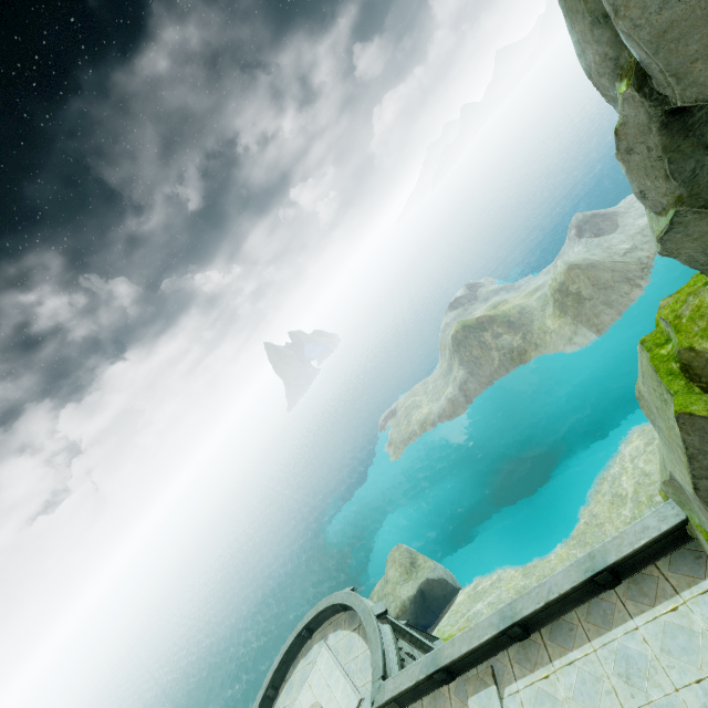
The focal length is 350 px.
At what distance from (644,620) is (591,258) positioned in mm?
37454

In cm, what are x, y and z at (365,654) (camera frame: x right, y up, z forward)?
(60, -1551, 1828)

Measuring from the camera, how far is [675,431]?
7.62 m

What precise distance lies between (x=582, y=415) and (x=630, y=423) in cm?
746

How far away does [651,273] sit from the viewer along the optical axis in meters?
35.0

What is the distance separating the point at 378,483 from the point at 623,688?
4614 centimetres

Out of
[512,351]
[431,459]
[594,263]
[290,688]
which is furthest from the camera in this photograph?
[431,459]

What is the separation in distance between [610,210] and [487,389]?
87.9ft

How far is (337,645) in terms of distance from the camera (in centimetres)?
2048

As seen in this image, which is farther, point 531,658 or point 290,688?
point 290,688

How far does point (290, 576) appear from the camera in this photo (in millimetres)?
70500

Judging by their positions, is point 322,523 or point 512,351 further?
point 322,523

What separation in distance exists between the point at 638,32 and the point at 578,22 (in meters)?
1.22

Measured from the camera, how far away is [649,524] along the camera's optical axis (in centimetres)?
1090

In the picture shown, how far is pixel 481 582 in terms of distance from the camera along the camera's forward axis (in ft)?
90.9

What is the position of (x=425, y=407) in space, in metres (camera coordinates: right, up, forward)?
(11.04, -8.30, 54.75)

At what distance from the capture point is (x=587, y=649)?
10883 millimetres

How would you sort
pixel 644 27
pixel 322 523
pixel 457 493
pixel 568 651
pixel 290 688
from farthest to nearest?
pixel 322 523
pixel 457 493
pixel 290 688
pixel 568 651
pixel 644 27

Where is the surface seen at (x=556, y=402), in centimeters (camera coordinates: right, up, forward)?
(2100, -498, 3662)

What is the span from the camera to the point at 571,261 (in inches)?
1517

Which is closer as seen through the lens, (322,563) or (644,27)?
(644,27)

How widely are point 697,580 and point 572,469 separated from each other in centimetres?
2131

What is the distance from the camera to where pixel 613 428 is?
30.7 meters
